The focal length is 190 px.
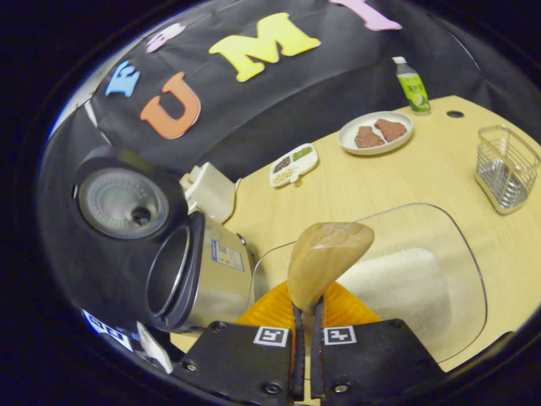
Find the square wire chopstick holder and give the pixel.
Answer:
(505, 163)

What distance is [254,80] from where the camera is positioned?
52.0 centimetres

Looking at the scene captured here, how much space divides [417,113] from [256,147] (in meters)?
0.608

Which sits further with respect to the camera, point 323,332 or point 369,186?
point 369,186

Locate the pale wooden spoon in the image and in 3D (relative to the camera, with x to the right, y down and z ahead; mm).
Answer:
(328, 259), at (24, 28, 72)

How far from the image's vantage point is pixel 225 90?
55.5 centimetres

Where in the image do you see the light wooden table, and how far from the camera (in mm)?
(389, 175), 290 mm

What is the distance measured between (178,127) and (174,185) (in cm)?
57.1

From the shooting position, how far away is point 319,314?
0.080m

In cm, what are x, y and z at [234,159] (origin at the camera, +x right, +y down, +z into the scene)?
(-16.1, -21.4, 75.4)

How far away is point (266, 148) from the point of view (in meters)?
0.709

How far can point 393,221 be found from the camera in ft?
0.754

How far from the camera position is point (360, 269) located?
212 mm

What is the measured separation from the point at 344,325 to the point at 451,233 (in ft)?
0.737

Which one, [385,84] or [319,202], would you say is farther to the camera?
[385,84]

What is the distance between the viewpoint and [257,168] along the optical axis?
30.67 inches

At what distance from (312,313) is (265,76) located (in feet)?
2.419

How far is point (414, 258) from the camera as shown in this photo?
0.168 m

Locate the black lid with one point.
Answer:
[107, 197]

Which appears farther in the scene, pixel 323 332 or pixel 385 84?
pixel 385 84

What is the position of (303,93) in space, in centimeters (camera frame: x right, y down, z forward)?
(9.8, -45.3, 53.0)
